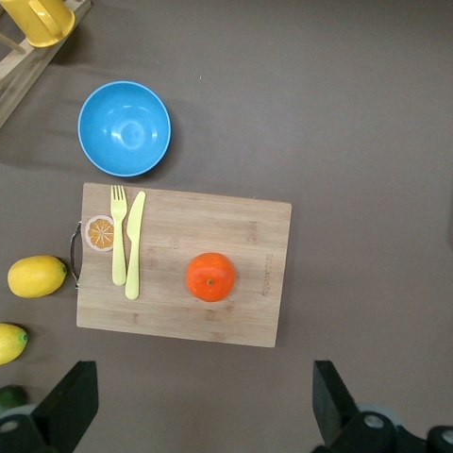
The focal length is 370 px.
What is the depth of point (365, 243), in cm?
58.4
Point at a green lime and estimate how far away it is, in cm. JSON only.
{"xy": [9, 396], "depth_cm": 57.9}
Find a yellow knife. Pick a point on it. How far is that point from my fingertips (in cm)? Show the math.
Where the fingertips would meet: at (206, 368), depth ≈ 16.4 cm
Yellow knife: at (133, 230), depth ≈ 57.4 cm
Ahead = object depth - fingertip depth = 57.4 - 16.4 = 41.0 cm
Right of the fingertips ≈ -14.0 cm
Down from the fingertips ≈ -6.2 cm
Straight-line distance = √(ahead² + right² + down²) = √(41.0² + (-14.0)² + (-6.2)²) = 43.8 cm
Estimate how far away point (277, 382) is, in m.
0.608
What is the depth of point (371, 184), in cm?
57.4
